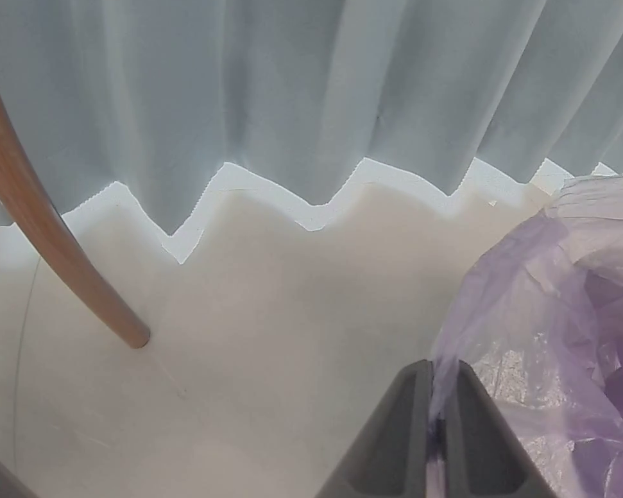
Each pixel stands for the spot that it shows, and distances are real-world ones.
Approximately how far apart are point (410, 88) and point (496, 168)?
0.801ft

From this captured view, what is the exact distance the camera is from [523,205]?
54.3 cm

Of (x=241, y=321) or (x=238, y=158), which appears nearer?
(x=241, y=321)

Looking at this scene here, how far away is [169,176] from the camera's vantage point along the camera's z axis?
1.173 feet

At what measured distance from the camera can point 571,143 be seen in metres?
0.50

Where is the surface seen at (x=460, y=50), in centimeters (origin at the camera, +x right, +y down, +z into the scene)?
(16.2, -23.2, 31.5)

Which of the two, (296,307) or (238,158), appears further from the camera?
(238,158)

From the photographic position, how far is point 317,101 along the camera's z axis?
0.34 m

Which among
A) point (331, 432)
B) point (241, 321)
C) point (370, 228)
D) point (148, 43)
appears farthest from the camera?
point (370, 228)

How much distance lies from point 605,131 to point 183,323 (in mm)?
756

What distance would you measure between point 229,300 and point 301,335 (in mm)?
92

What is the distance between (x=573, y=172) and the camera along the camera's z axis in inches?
20.92

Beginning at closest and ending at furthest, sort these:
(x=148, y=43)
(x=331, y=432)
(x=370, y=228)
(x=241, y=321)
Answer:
(x=148, y=43) < (x=331, y=432) < (x=241, y=321) < (x=370, y=228)

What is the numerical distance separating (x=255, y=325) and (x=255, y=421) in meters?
0.10

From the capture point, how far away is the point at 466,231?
485 mm

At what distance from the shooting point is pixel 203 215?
0.47 m

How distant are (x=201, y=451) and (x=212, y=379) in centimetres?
7.1

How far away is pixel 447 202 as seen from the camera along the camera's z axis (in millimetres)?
522

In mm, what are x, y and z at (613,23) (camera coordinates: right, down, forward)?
(379, -297, 248)

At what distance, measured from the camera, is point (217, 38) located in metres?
0.32

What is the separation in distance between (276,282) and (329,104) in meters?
0.21

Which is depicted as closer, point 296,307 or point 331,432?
point 331,432

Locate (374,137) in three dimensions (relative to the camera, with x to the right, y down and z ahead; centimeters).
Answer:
(8.7, -16.4, 46.7)
